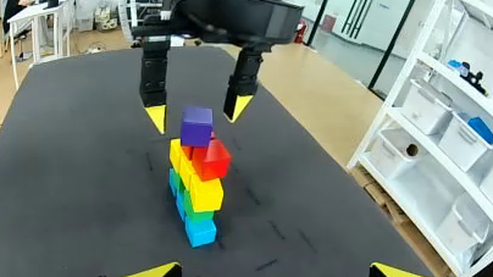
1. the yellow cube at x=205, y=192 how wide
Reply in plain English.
The width across the yellow cube at x=205, y=192 works out to 1.3 inches.
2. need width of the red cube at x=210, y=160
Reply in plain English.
To grasp the red cube at x=210, y=160, the gripper must open about 1.6 inches.
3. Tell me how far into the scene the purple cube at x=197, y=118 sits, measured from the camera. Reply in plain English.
The purple cube at x=197, y=118 is at a depth of 9.4 inches.
